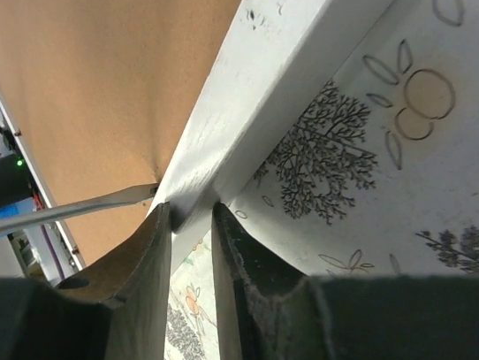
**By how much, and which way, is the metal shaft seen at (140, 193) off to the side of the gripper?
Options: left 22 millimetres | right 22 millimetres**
left 22 millimetres

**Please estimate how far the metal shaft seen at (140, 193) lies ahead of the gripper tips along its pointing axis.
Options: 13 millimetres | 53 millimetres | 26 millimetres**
13 millimetres

